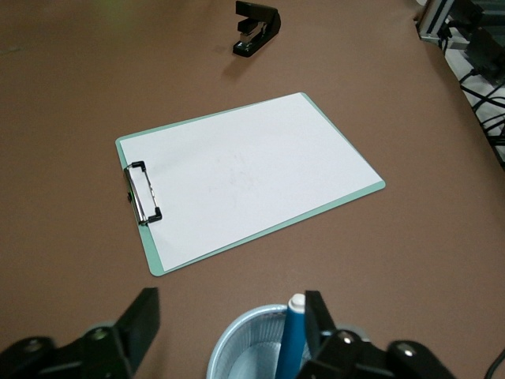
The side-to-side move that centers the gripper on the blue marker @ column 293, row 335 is 4 centimeters to the right.
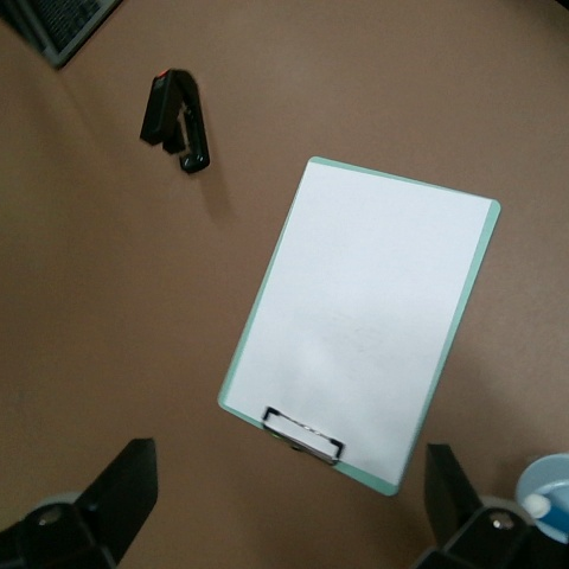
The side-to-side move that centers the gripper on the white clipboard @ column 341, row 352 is 3 centimeters to the right.
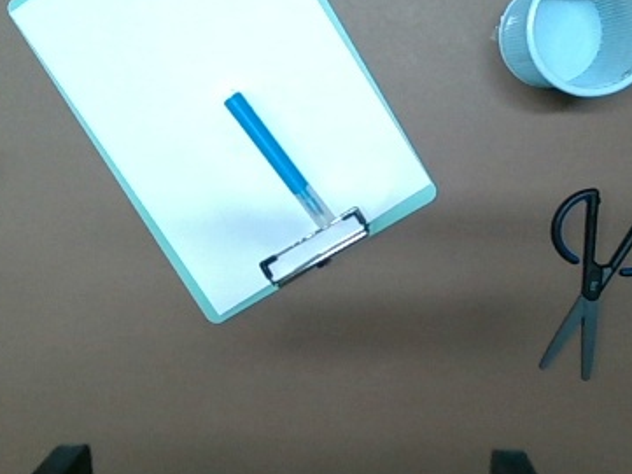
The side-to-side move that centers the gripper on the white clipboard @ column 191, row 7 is 10 centimeters to the left.
